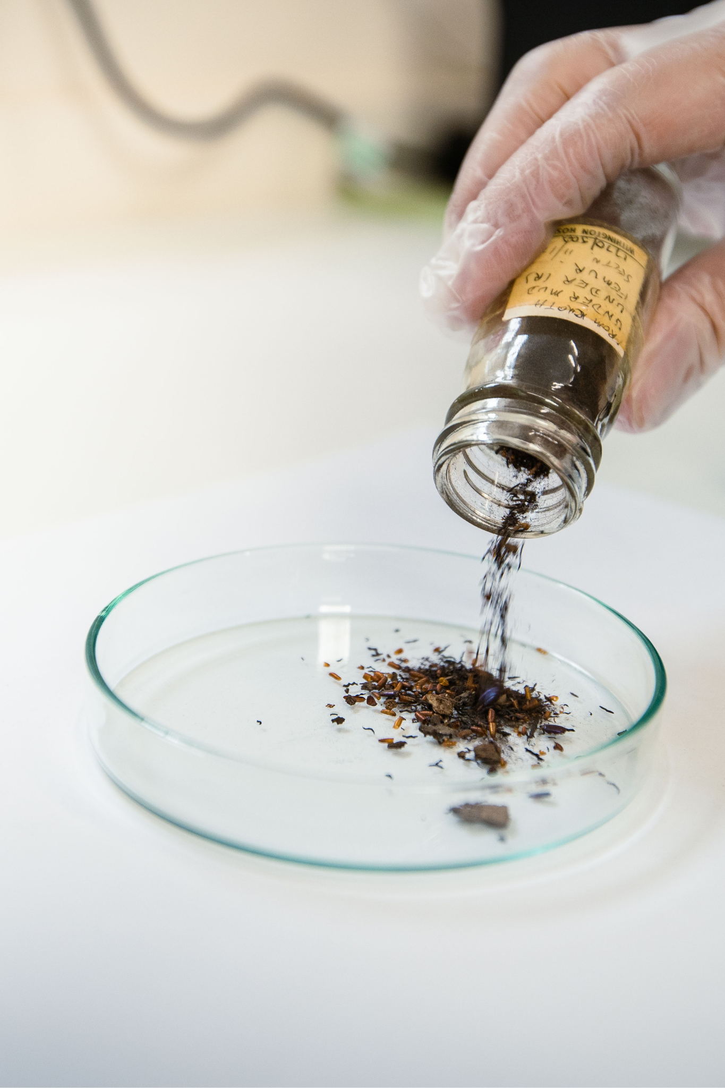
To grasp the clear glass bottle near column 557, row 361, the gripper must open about 2.7 centimetres.
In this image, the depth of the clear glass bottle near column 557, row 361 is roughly 26.5 centimetres.
